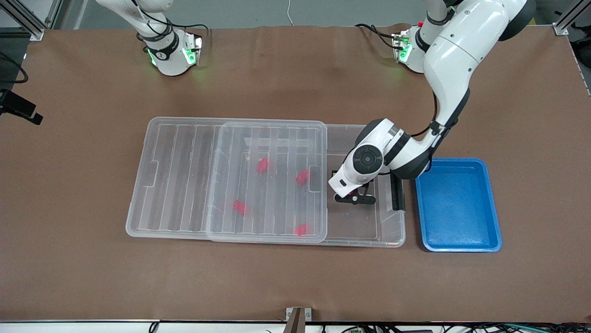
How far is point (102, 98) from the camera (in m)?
1.27
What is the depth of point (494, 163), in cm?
113.4
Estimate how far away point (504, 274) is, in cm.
99.8
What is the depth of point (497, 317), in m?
0.95
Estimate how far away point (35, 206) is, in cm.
110.6
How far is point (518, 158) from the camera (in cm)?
114.3
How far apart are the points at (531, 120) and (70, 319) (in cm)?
182.9
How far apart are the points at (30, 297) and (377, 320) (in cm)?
115.1
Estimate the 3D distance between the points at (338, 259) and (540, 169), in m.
0.84
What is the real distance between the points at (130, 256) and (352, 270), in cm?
77.2
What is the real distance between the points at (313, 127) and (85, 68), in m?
1.09
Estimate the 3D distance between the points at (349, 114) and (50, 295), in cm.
124.2
